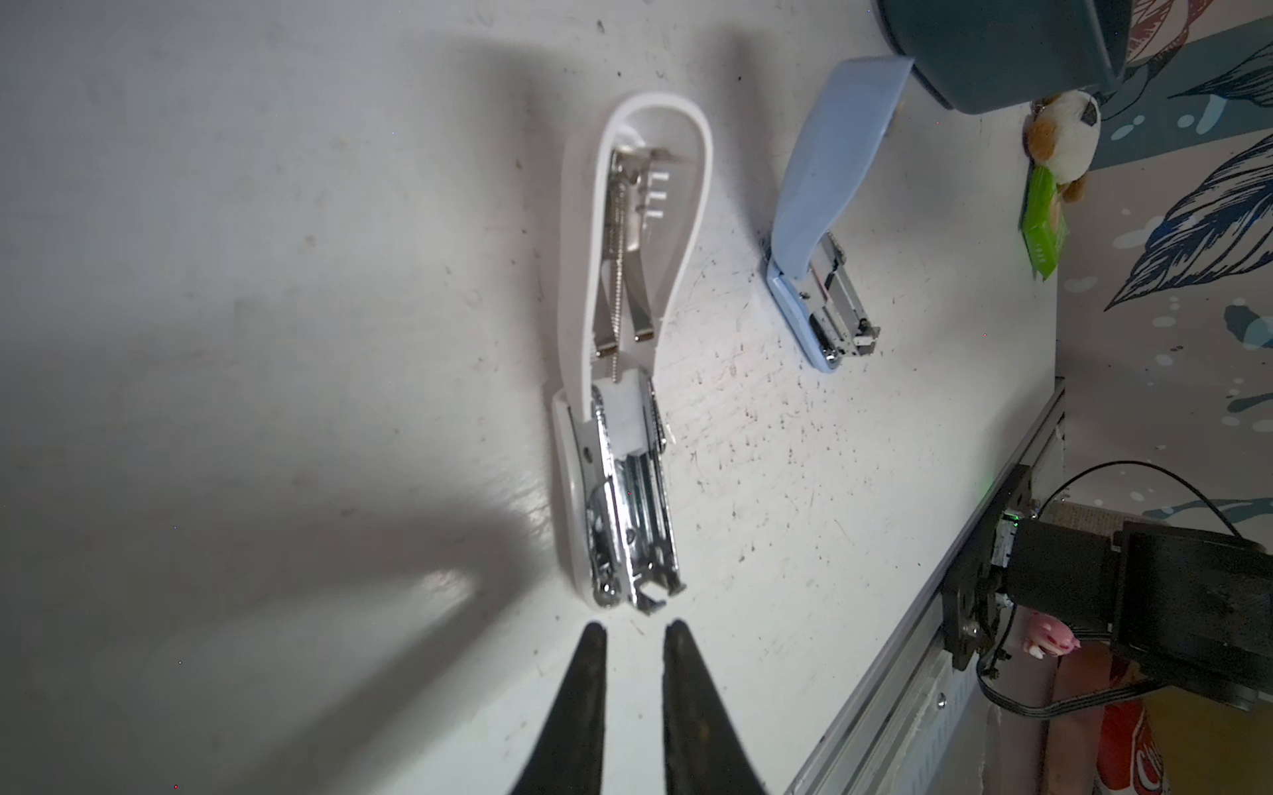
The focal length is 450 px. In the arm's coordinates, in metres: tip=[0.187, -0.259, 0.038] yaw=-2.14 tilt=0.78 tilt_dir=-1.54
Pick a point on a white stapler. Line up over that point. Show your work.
White stapler: at (622, 413)
Going straight down, the gripper lands at: (559, 593)
Gap right in the picture ≈ 0.006 m
Gap up in the picture ≈ 0.044 m
Picture right, in the arm's axes = (cos(yaw), sin(yaw)) = (cos(-2.14), sin(-2.14)) = (-0.539, -0.842)
Picture up, in the arm's axes = (-sin(yaw), cos(yaw)) = (0.842, -0.539)
Move = gap right · picture right + gap up · picture up = 0.006 · (-0.539, -0.842) + 0.044 · (0.842, -0.539) = (0.034, -0.029) m
Target = tip + move = (0.187, -0.259) + (0.034, -0.029) = (0.221, -0.288) m
Distance to move = √(0.034² + (-0.029)²) = 0.045 m
Lined up already (within 0.02 m)? 0.045 ≥ 0.02, so no
